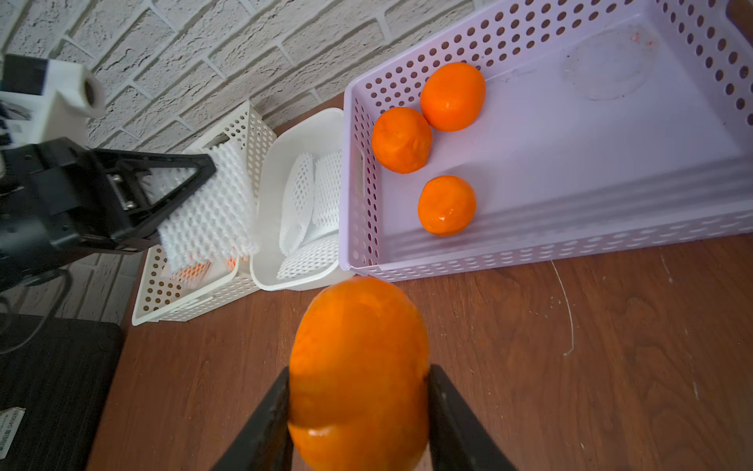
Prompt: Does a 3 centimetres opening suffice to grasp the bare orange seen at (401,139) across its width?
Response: Nope

